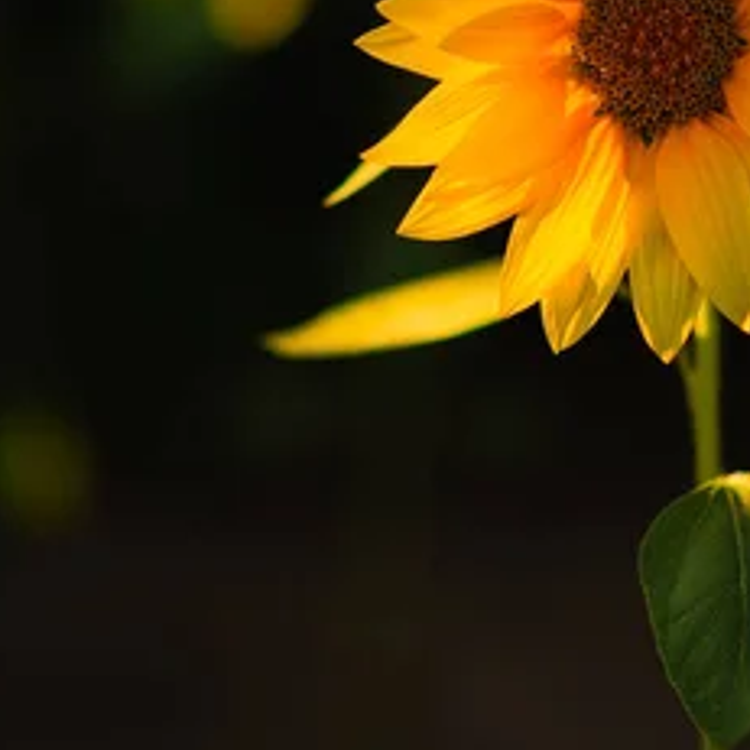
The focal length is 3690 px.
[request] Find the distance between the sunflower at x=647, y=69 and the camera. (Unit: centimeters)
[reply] Around 70.0 centimeters.
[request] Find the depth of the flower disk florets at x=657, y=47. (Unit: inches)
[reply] Depth: 27.8 inches.
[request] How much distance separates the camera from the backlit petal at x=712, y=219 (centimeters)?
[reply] It's roughly 68.7 centimeters from the lens.
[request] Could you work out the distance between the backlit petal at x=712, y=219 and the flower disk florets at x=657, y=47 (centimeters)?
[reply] Looks like 3.9 centimeters.
